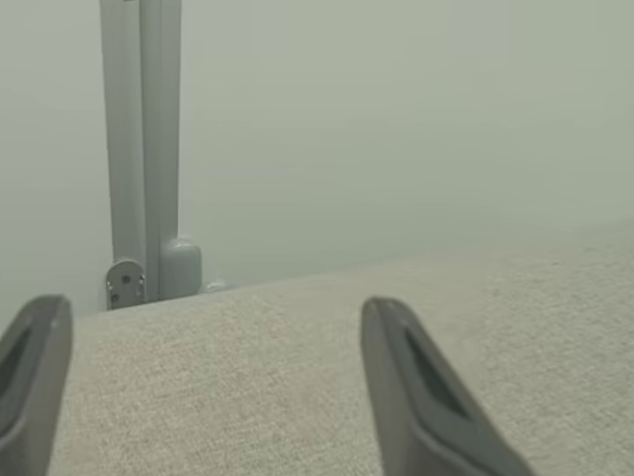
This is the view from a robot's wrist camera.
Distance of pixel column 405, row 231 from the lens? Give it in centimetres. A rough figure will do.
81 centimeters

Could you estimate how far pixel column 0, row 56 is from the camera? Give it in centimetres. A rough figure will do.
52 centimeters

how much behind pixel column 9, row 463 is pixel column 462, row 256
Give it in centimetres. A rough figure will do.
38 centimeters

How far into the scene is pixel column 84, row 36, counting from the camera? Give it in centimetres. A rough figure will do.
55 centimeters

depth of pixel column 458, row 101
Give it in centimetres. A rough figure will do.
76 centimeters

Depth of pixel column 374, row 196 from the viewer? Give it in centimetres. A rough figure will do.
77 centimeters

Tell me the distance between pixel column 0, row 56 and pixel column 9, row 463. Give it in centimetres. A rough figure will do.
52 centimeters

